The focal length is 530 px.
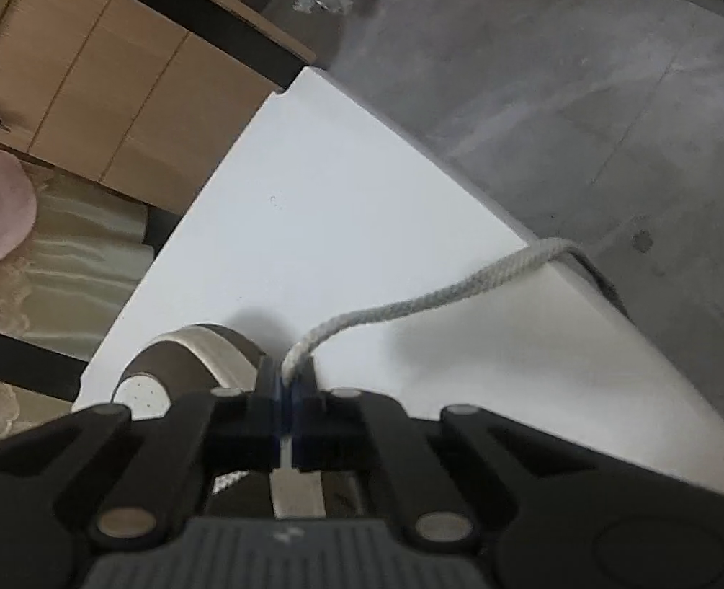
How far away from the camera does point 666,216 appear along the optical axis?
1.692 ft

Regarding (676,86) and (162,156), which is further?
(162,156)

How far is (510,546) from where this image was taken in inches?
2.19

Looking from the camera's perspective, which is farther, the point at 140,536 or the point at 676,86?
the point at 676,86

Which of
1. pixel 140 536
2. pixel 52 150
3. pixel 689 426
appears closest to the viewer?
pixel 140 536

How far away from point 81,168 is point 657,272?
2.853 ft

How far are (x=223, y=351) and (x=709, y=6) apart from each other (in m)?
0.64

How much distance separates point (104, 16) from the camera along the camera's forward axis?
0.67 m

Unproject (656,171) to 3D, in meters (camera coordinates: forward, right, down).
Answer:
(0.530, 0.337, -0.127)

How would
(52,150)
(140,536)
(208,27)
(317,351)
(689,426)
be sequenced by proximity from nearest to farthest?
(140,536)
(689,426)
(317,351)
(208,27)
(52,150)

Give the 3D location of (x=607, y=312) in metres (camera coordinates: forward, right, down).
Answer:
(0.153, 0.076, 0.007)

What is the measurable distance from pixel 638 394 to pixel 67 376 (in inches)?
16.64

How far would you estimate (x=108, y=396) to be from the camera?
14.22 inches

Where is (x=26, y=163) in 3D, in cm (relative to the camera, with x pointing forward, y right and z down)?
(92.1, -68.1, -26.0)

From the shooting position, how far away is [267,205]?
11.26 inches

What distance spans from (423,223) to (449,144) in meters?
0.56

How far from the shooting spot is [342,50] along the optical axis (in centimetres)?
94.7

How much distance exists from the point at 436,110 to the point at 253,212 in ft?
1.81

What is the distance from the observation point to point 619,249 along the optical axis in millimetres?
548

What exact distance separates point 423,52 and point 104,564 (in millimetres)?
882

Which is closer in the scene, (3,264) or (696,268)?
(696,268)

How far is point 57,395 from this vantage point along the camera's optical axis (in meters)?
0.40

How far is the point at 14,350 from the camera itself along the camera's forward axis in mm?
377
